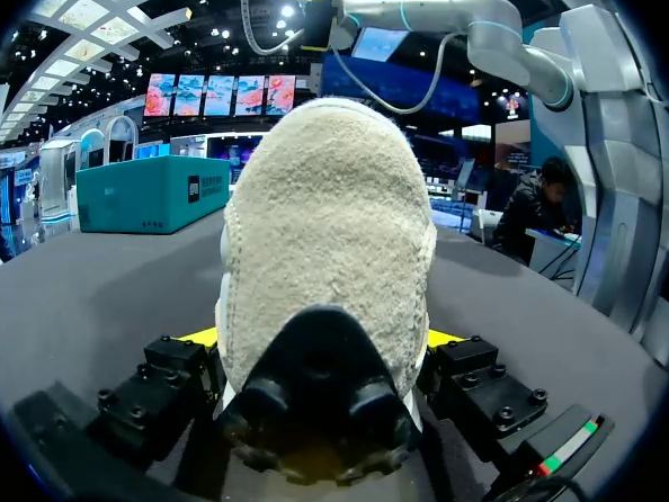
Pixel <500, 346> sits 14 cm from the camera.
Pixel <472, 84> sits 338 cm from the camera.
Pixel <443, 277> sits 26 cm from the camera.
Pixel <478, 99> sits 241 cm from the camera.
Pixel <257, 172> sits 6 cm from the camera.
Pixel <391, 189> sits 6 cm from the camera.
